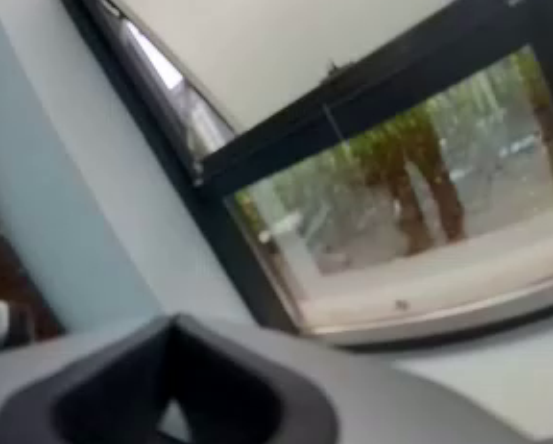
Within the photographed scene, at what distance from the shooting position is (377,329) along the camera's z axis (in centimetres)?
92.9

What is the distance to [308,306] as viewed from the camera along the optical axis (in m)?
1.226

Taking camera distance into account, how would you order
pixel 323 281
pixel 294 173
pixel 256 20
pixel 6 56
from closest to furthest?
pixel 6 56
pixel 256 20
pixel 294 173
pixel 323 281

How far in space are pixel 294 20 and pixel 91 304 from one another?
3.803 ft

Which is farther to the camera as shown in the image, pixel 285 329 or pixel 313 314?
pixel 313 314

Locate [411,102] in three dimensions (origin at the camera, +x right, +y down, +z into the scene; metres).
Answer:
(0.268, -0.212, 0.536)

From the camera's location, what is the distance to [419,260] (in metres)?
1.015

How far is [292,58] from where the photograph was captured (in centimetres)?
82.7

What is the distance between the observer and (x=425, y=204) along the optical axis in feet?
3.007

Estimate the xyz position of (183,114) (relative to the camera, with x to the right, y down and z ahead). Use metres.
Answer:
(-0.283, -0.343, 0.843)

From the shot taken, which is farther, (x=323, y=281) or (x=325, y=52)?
(x=323, y=281)

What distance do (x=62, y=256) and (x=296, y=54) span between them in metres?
1.029

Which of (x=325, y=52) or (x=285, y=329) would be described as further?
(x=285, y=329)

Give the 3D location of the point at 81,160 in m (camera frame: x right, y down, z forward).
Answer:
(-0.443, -0.136, 0.551)

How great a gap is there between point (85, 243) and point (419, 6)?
3.715 ft

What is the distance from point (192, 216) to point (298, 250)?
46.6 centimetres

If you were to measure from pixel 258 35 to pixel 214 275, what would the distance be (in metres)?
0.736

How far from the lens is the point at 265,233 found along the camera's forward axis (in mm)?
1114

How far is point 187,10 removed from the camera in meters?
0.729

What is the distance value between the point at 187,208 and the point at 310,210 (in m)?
0.429

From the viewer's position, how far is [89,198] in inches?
22.47

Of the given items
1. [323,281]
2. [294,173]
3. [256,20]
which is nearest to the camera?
[256,20]

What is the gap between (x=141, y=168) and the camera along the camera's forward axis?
0.708 metres
